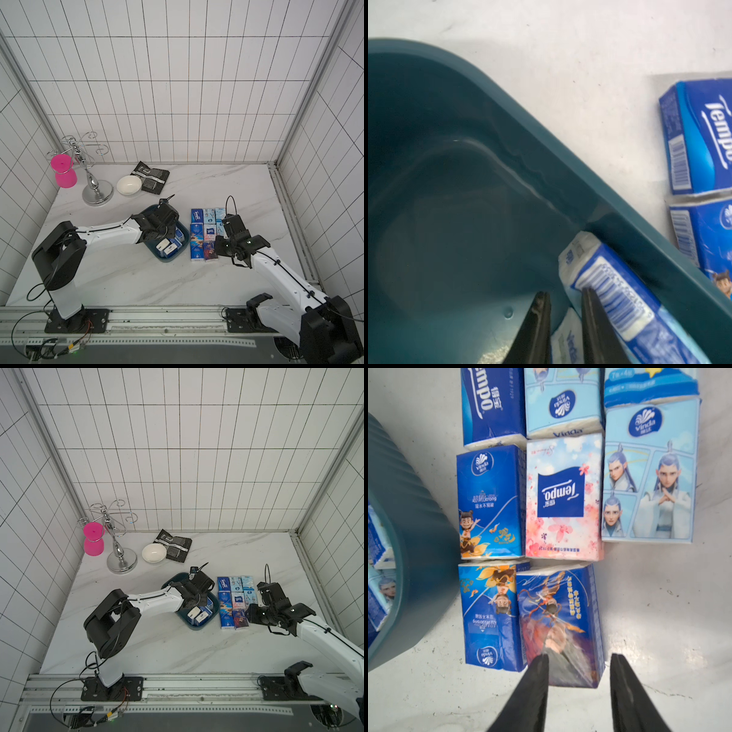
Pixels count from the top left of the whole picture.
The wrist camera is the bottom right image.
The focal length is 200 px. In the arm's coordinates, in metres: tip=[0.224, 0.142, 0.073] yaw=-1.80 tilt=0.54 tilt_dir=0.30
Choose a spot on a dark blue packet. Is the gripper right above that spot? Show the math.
Dark blue packet: pixel (563, 614)
Going straight down, the gripper lands at: (596, 634)
Gap right in the picture ≈ -0.021 m
Gap up in the picture ≈ 0.011 m
Picture right, in the arm's axes = (cos(yaw), sin(yaw)) = (cos(-1.80), sin(-1.80)) = (-0.227, -0.974)
Picture up, in the arm's axes = (-sin(yaw), cos(yaw)) = (0.974, -0.227)
Move = gap right × picture right + gap up × picture up = -0.021 × (-0.227, -0.974) + 0.011 × (0.974, -0.227) = (0.015, 0.018) m
Target = tip + move = (0.224, 0.142) + (0.015, 0.018) = (0.239, 0.160) m
Length of the move = √(0.015² + 0.018²) = 0.023 m
Lined up (within 0.02 m)? 0.023 ≥ 0.02, so no
